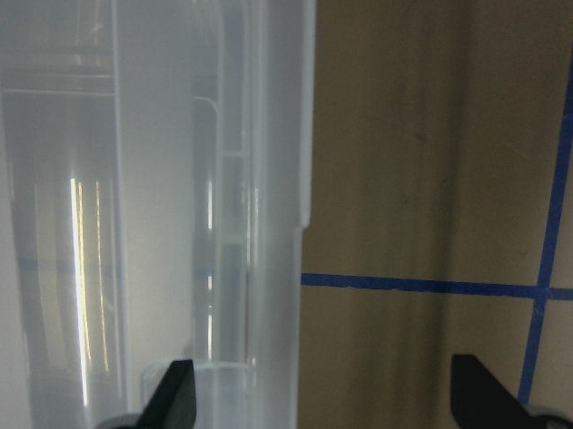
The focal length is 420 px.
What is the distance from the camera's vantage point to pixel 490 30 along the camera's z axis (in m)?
0.293

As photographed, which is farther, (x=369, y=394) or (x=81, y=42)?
(x=369, y=394)

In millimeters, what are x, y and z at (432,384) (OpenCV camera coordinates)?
(120, 139, 342)

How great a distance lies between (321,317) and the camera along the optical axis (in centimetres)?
33.5

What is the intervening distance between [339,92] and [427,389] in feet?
0.814

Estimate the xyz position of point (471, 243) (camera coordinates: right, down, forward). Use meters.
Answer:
(0.142, 0.022, 0.320)

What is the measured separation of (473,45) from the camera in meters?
0.295

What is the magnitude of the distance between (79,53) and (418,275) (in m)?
0.297

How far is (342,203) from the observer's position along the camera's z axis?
0.318 m

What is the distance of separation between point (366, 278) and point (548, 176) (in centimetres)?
15.5

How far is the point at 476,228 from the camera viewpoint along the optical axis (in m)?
0.318

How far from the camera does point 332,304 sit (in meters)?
0.332

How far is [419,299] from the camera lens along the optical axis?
33.0 cm

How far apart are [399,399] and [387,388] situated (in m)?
0.014

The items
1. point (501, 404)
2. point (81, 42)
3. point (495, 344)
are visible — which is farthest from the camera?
point (495, 344)

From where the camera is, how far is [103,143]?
1.004 ft

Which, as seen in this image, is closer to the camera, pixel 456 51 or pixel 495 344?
pixel 456 51

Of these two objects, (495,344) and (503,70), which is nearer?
(503,70)

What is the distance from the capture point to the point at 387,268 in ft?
1.069

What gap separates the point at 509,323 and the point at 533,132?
149 mm

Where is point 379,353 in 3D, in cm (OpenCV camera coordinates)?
(7.5, 11.2, 33.9)

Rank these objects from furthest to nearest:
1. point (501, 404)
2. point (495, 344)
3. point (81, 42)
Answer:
point (495, 344), point (81, 42), point (501, 404)

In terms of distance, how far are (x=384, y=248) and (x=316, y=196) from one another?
66mm
